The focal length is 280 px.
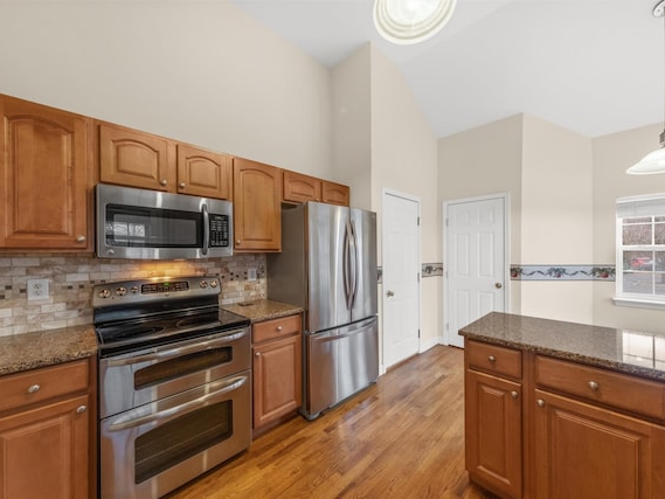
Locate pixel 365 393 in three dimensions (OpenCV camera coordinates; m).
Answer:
(0.32, 1.40, 2.70)

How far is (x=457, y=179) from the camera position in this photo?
3902 millimetres

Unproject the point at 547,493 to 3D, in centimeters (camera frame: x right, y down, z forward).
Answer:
(100, 114, 127)

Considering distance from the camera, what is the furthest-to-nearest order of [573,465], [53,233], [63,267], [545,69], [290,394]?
[545,69] > [290,394] > [63,267] > [53,233] > [573,465]

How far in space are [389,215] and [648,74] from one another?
2.97 metres

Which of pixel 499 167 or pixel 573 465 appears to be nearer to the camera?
pixel 573 465

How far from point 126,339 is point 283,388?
112 centimetres

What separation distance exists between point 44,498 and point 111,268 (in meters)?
1.19

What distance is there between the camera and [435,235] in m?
4.04

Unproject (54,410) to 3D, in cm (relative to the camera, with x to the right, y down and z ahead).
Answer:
(-125, 72, 128)

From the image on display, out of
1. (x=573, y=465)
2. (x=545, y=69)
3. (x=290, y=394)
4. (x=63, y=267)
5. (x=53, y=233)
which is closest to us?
(x=573, y=465)

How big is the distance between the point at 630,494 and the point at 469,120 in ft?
12.6

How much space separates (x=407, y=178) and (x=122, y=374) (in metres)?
3.28

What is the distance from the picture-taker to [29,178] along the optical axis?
143 cm

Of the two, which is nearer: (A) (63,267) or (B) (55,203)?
(B) (55,203)

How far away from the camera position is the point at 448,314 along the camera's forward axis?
13.0ft

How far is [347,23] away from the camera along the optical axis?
2765 mm

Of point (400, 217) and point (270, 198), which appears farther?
point (400, 217)

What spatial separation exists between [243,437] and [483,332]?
1.65 m

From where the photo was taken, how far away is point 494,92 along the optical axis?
3300 mm

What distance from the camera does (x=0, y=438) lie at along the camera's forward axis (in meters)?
1.18

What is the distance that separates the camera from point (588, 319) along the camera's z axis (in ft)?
11.6

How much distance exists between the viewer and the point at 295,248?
2341mm
